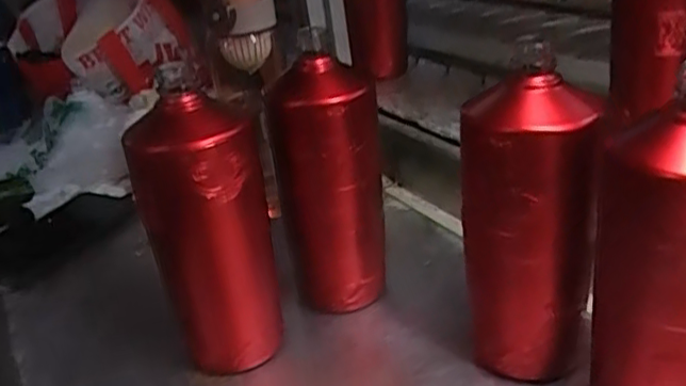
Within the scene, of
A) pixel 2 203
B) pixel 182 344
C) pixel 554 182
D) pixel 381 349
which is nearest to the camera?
pixel 554 182

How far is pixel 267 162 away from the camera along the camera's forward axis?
0.684m

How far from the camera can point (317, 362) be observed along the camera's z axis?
0.481 m

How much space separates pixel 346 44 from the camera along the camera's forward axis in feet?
2.670

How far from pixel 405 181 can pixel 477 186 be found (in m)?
0.418

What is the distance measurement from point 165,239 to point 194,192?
5.7cm

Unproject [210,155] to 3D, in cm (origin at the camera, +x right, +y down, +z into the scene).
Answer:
(-8.0, -2.3, 40.2)

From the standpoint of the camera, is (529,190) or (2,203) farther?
(2,203)

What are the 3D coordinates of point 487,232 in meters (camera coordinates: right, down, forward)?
(0.093, 0.026, 0.425)

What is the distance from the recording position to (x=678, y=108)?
33.0 cm

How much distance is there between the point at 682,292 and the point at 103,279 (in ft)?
1.491

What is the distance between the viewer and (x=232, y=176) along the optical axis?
42.0 cm

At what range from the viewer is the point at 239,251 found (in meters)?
0.488

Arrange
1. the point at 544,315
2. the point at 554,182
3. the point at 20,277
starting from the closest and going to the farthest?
the point at 554,182 → the point at 544,315 → the point at 20,277

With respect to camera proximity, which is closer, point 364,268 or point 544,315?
point 544,315

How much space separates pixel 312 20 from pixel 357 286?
41.4cm

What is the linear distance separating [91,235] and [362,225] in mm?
366

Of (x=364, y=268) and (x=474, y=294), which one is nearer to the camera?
(x=474, y=294)

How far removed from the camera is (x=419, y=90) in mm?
1038

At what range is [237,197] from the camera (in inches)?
17.13

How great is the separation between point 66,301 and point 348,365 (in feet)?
0.874

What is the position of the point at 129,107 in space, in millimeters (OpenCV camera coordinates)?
(-248, -100, 769)

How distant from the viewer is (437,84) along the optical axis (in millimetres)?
1049
